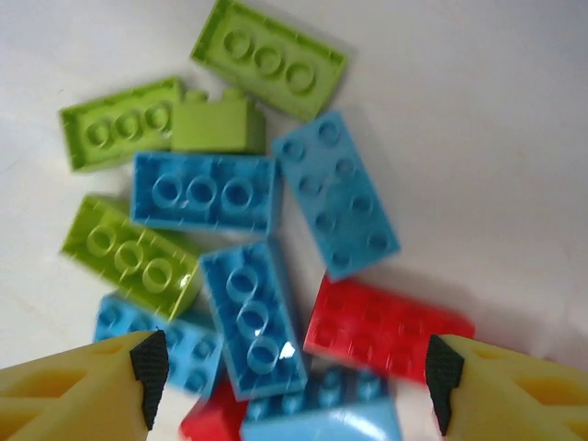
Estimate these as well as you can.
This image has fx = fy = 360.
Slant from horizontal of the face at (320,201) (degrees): 4
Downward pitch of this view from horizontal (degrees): 79
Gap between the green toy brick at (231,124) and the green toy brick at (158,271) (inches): 1.5
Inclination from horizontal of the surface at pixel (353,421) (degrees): 1
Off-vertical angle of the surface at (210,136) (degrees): 89
